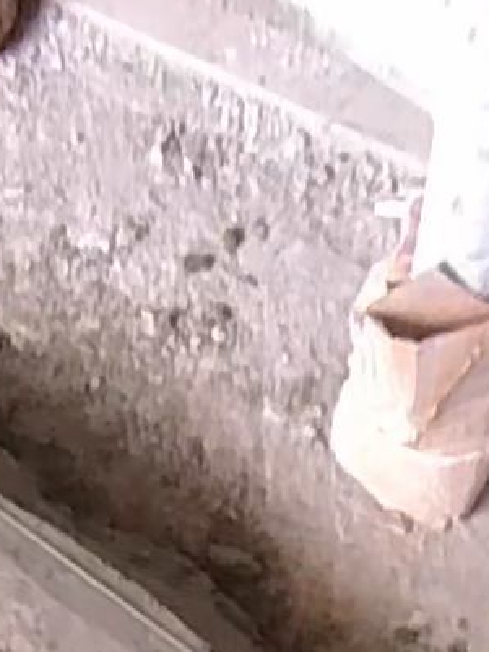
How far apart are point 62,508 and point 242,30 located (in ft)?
1.55

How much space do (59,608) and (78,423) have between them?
171 millimetres

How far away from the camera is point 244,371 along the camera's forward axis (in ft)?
2.62

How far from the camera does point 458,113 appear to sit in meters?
0.50

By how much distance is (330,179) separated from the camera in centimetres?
90.9

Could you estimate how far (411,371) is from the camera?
1.886 ft

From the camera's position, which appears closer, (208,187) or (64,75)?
(208,187)

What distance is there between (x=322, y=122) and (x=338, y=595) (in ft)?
1.32

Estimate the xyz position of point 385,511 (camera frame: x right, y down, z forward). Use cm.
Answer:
(8.9, 11.8, 73.1)

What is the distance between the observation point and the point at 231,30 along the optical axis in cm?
98.4

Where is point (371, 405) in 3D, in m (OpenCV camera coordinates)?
(0.075, 0.047, 0.683)

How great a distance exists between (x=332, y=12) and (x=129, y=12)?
20.87 inches

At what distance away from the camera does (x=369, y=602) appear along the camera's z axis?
2.286 ft

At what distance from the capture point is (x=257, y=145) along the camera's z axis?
93.2 cm

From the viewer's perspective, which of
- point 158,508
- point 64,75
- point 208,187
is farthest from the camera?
point 64,75

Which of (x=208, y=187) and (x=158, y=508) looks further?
(x=208, y=187)

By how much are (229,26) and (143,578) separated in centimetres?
52.4

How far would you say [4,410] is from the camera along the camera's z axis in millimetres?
786

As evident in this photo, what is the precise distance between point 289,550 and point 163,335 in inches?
7.53

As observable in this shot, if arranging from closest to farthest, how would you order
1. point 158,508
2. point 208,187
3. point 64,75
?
point 158,508 < point 208,187 < point 64,75

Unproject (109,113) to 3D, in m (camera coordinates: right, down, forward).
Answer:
(-0.117, -0.185, 0.977)

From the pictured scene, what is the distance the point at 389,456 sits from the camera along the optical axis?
68.2cm
